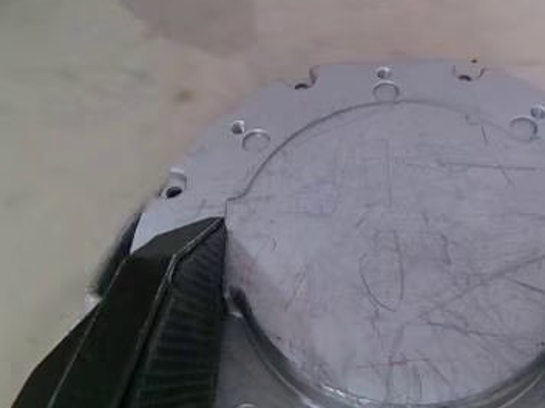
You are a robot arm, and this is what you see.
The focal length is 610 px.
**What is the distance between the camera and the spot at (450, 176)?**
Around 0.101 meters.

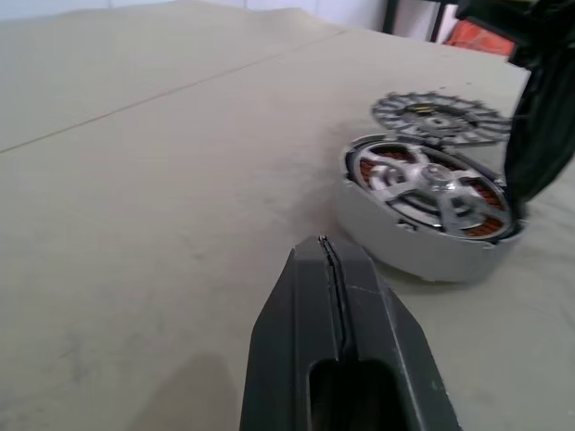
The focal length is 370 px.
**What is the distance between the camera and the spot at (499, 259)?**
Around 0.169 meters.

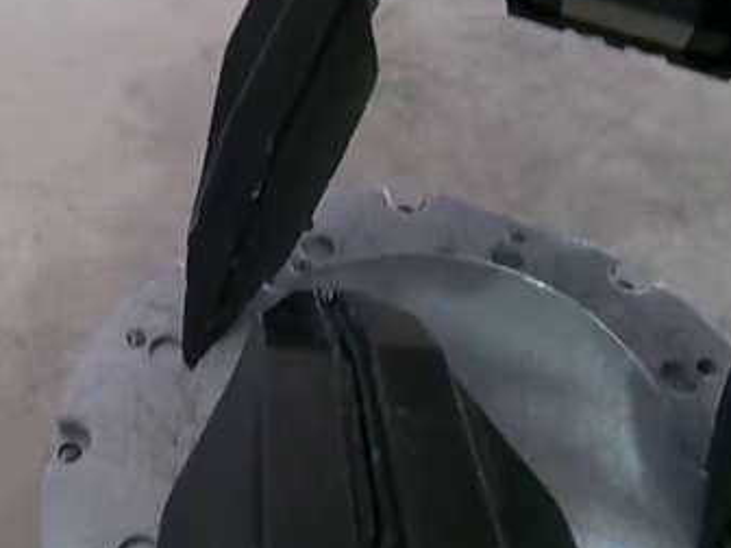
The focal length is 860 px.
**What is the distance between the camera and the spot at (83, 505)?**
Around 0.101 meters.

